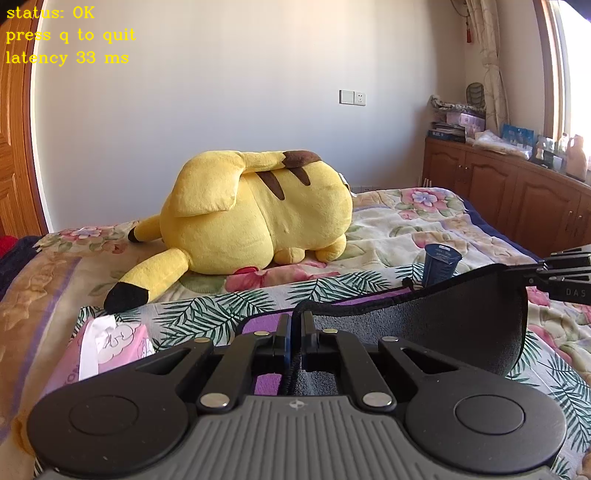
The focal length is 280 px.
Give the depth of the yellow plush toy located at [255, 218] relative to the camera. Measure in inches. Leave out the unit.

19.0

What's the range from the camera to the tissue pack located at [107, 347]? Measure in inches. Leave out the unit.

8.5

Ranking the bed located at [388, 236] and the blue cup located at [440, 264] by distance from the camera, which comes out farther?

bed

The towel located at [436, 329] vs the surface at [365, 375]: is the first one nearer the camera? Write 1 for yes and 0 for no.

0

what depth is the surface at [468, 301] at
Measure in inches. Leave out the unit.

8.2

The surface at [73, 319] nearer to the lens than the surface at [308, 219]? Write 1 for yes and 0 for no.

1

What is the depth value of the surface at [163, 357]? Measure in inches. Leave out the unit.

3.0

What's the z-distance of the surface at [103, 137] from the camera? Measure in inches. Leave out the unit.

42.9

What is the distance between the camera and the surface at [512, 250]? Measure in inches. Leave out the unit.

23.8

